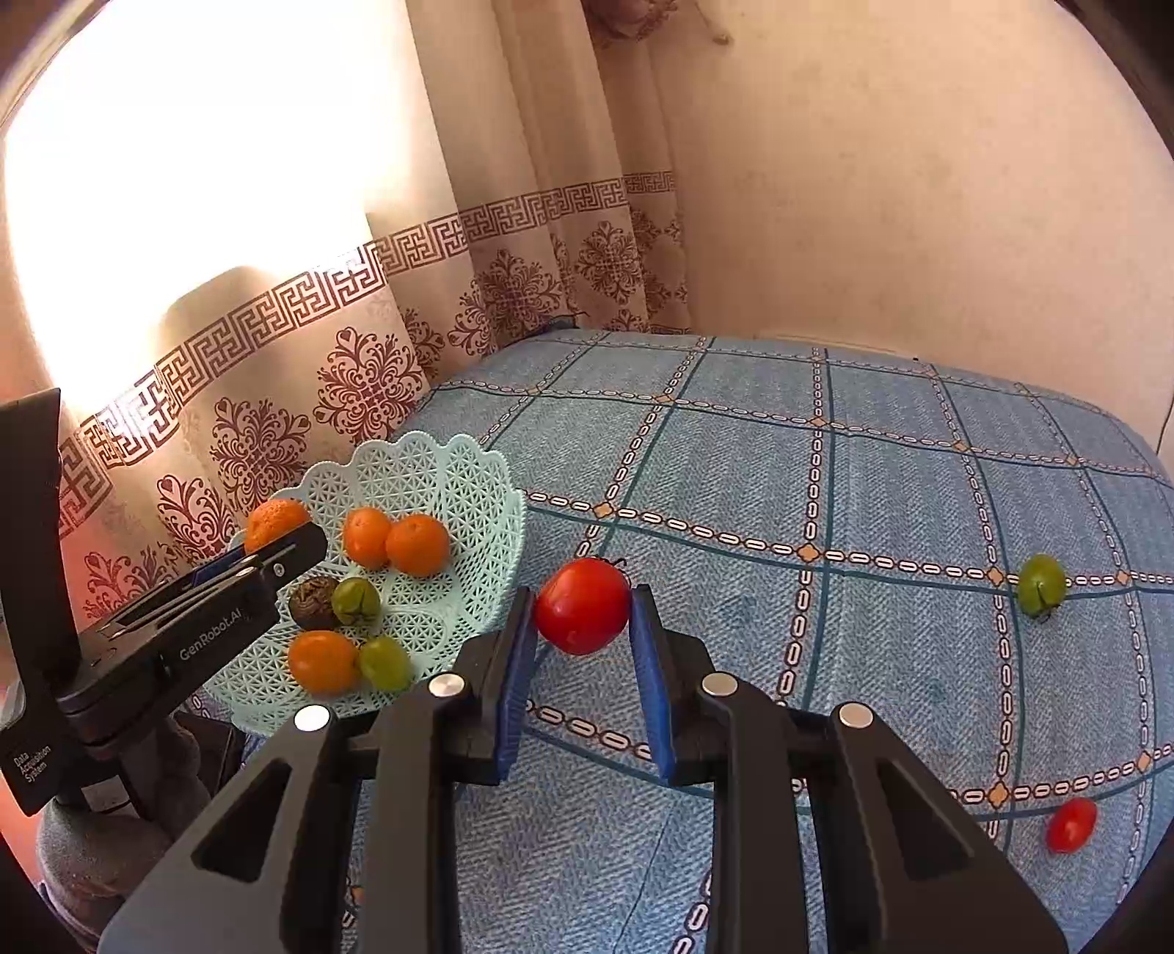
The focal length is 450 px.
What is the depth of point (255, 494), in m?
0.364
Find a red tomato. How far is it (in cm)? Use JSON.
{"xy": [580, 610], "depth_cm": 10.8}
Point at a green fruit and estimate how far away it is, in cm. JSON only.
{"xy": [385, 660], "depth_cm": 19.4}
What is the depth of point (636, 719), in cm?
17.9
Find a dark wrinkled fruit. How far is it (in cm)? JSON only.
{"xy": [312, 610], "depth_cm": 22.6}
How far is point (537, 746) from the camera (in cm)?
17.4
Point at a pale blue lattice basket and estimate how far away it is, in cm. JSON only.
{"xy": [458, 481], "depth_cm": 28.2}
